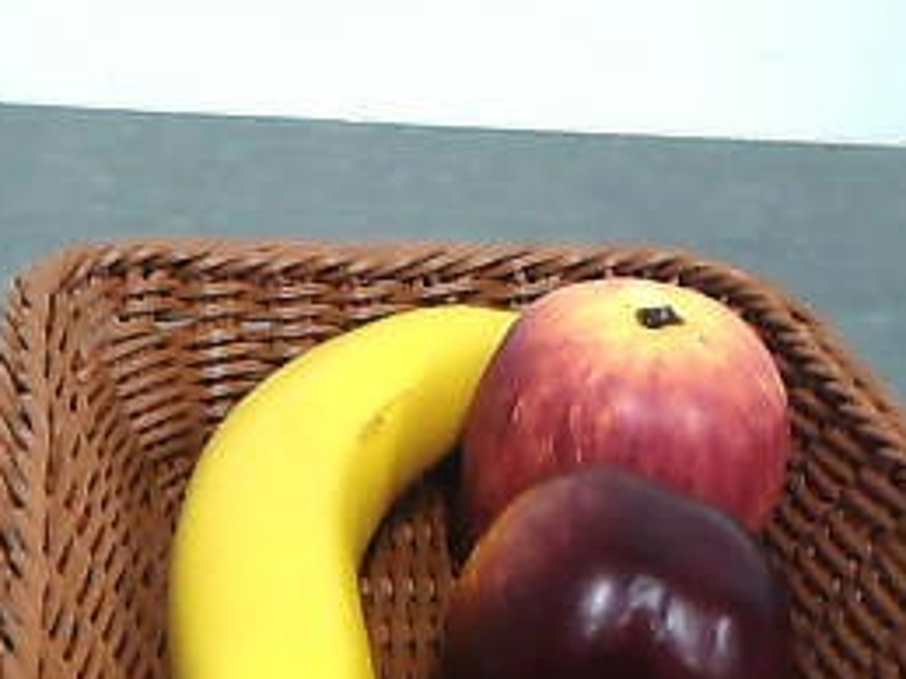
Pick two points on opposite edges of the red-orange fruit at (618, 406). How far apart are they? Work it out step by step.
Physical size ≈ 6.6 cm
Opposite edges: (473, 406), (788, 406)
Apparent size = 788 - 473 = 315 px
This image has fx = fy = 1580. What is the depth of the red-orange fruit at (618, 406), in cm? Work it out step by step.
Distance = focal length · physical size / apparent size = 1580 · 6.6 / 315 = 33.1 cm
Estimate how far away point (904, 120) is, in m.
0.734
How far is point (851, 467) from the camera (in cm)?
33.8
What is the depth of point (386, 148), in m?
0.685
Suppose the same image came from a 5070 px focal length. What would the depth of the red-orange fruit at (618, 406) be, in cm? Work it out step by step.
Distance = focal length · physical size / apparent size = 5070 · 6.6 / 315 = 106.2 cm
